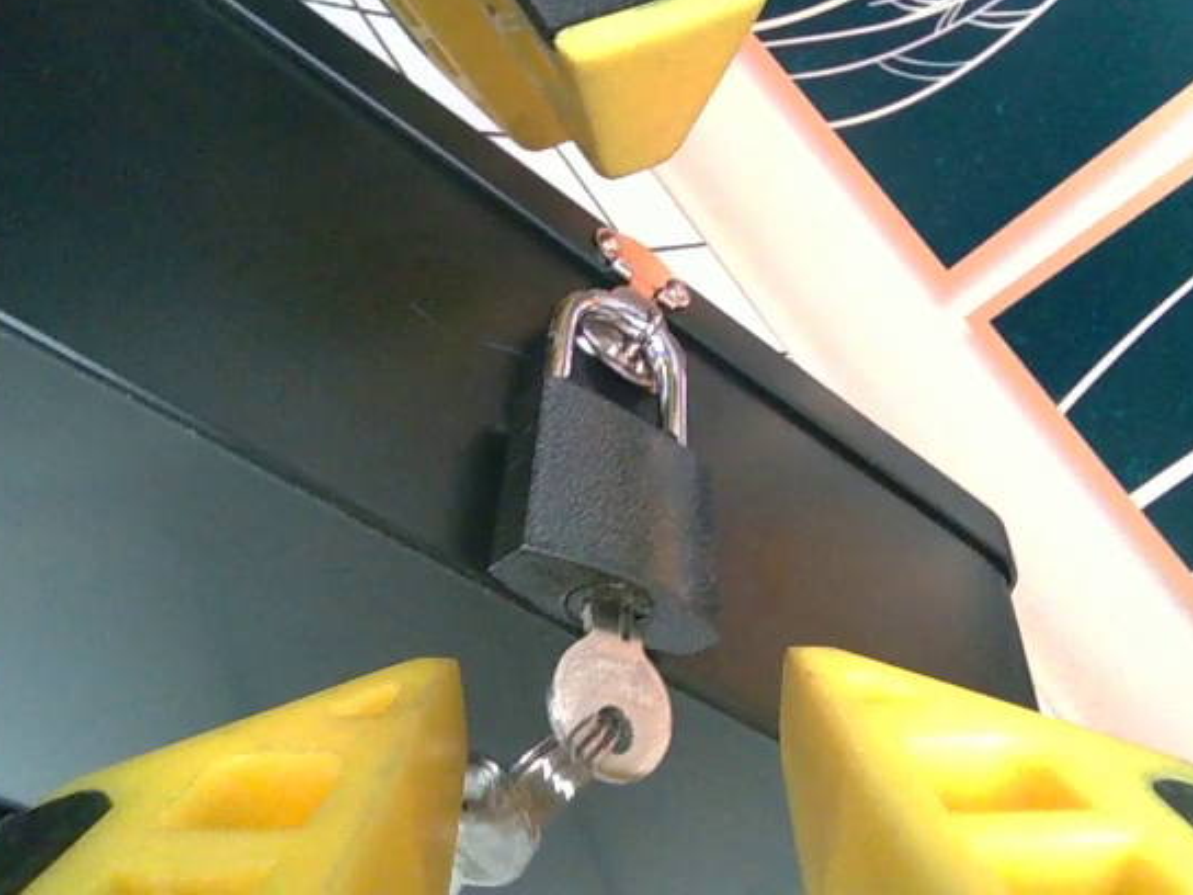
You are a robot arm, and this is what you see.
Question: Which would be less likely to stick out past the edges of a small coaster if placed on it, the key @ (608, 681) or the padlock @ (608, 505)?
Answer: the key

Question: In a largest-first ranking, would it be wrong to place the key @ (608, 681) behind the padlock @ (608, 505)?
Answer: no

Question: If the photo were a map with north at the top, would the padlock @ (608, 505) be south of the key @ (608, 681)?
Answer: no

